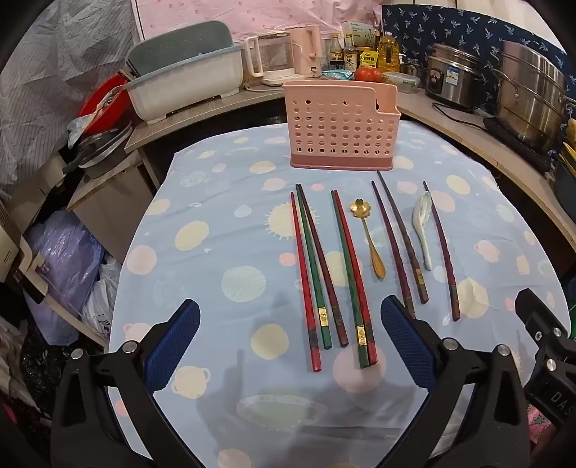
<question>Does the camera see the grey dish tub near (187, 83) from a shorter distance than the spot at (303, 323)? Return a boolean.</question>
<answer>false</answer>
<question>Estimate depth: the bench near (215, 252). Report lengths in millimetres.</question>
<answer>262 millimetres</answer>
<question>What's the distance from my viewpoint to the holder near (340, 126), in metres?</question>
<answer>0.308 metres</answer>
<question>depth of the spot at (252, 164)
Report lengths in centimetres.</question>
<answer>39.6 centimetres</answer>
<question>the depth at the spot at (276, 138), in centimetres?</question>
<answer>46.8 centimetres</answer>
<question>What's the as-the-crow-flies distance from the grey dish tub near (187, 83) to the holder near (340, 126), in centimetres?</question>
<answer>53.7 centimetres</answer>
